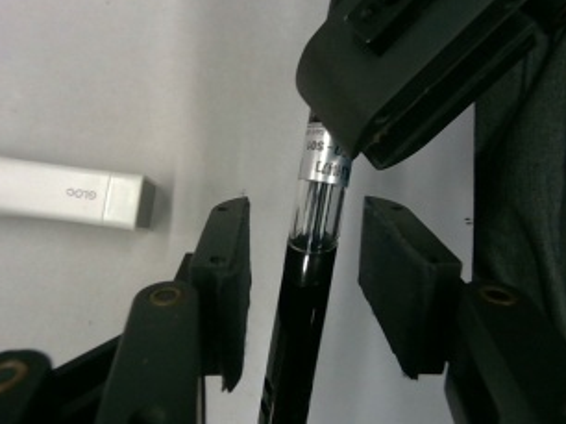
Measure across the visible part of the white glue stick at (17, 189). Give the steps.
True size ≈ 1.9 cm
Edge pixels: (15, 215), (20, 159)
Size in pixels = √((20 - 15)² + (215 - 159)²) = 56 px
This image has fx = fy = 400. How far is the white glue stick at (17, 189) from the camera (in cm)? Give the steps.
Depth = focal length × true size / size in pixels = 400 × 1.9 / 56 = 13.6 cm
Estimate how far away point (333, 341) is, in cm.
14.9
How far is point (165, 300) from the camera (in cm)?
6.8
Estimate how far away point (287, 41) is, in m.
0.166
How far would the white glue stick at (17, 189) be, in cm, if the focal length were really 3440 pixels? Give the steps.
Depth = focal length × true size / size in pixels = 3440 × 1.9 / 56 = 116.7 cm
